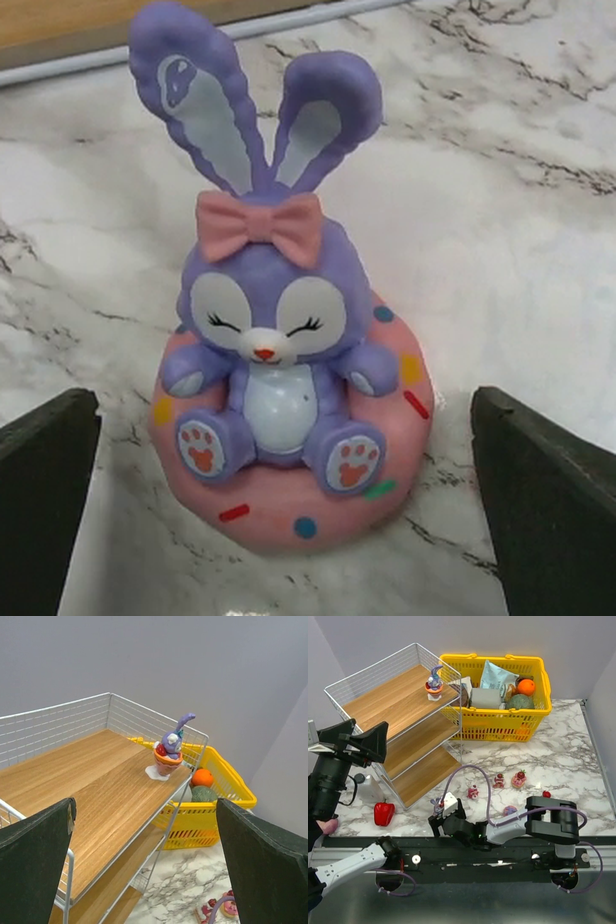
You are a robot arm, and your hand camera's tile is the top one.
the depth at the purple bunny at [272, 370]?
5.0in

